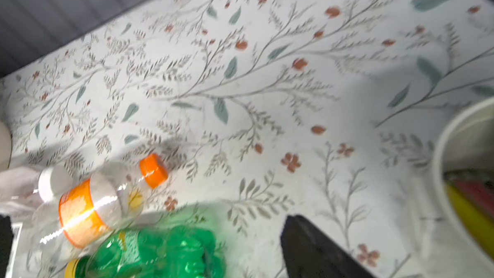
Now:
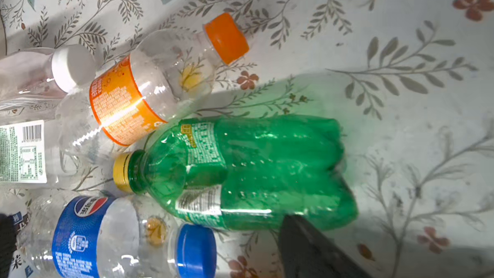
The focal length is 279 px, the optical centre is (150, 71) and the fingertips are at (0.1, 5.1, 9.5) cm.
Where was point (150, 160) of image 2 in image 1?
[93, 262]
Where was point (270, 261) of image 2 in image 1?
out of view
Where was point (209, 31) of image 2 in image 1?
[141, 164]
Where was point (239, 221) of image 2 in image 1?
out of view
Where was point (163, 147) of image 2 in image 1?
[104, 250]
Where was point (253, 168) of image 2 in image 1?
[156, 265]
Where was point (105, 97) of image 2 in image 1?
[69, 203]
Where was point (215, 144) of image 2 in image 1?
[137, 246]
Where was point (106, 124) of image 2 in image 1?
[67, 226]
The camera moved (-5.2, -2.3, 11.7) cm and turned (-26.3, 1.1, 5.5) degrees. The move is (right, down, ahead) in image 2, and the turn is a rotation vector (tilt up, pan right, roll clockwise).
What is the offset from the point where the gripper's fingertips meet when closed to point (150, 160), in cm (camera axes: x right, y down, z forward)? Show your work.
Same point in image 1: (93, 262)
Lens distortion: small, but non-square pixels can throw off triangulation
Depth ≈ 21.6 cm
Right of the camera ≈ 0.0 cm
Down from the camera ≈ 6.4 cm
From the fingertips = (right, down, depth) - fingertips = (0.0, 6.4, 21.6) - (0.1, 5.1, 9.5) = (-0.1, 1.3, 12.1) cm
Between the fingers? no
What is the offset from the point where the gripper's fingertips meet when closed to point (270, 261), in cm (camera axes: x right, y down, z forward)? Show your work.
Same point in image 1: out of view, so can't triangulate
Depth ≈ 19.0 cm
Right of the camera ≈ 8.2 cm
Down from the camera ≈ 12.1 cm
From the fingertips = (right, down, depth) - fingertips = (8.2, 12.1, 19.0) - (0.1, 5.1, 9.5) = (8.1, 7.0, 9.5) cm
Between the fingers? no
